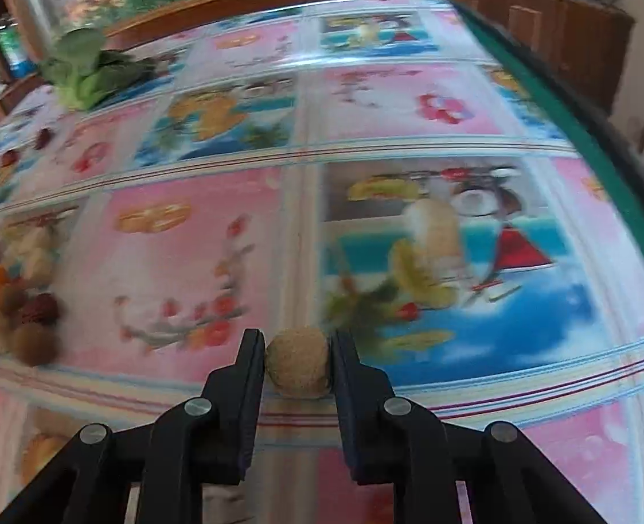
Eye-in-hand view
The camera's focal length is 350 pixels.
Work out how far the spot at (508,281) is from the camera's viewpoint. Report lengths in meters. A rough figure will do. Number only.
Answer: 0.14
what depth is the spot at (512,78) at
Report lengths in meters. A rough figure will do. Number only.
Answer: 0.26
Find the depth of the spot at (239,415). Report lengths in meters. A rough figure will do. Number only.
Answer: 0.07
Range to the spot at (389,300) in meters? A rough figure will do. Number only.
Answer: 0.14
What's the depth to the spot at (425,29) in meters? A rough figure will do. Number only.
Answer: 0.33
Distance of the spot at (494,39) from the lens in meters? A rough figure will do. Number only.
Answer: 0.32
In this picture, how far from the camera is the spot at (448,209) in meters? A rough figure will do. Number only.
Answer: 0.17
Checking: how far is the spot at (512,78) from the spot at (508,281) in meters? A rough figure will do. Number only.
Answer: 0.23
